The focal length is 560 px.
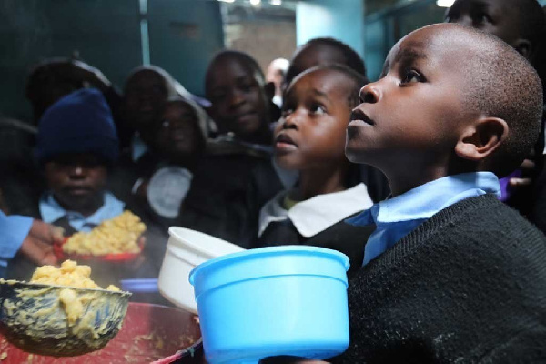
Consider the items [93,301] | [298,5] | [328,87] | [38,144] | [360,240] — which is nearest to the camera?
[93,301]

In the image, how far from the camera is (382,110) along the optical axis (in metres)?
1.12

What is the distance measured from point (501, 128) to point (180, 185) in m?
1.52

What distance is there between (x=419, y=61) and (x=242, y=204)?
1.10 metres

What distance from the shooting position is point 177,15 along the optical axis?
305 centimetres

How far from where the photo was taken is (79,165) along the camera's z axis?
2.19 metres

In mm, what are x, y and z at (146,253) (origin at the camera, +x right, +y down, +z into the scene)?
(-460, 261, 2033)

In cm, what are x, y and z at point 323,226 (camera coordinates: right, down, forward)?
(15, 13, 164)

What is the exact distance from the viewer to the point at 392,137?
1108 mm

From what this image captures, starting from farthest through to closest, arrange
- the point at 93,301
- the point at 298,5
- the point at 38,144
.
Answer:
the point at 298,5 → the point at 38,144 → the point at 93,301

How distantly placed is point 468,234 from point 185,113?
1676 millimetres

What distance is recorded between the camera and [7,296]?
1.00 m

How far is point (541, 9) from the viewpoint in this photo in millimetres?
1718

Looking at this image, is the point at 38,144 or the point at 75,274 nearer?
the point at 75,274

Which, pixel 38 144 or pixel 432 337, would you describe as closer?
pixel 432 337

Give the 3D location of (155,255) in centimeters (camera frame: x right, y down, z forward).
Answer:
(-43, 27, 203)

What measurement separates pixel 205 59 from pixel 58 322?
240cm

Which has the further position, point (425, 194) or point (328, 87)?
point (328, 87)

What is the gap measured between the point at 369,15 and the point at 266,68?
0.80 meters

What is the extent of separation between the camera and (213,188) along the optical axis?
2.18 metres

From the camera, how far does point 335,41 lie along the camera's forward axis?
226cm

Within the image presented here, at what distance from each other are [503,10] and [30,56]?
86.5 inches

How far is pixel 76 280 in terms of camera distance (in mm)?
1128
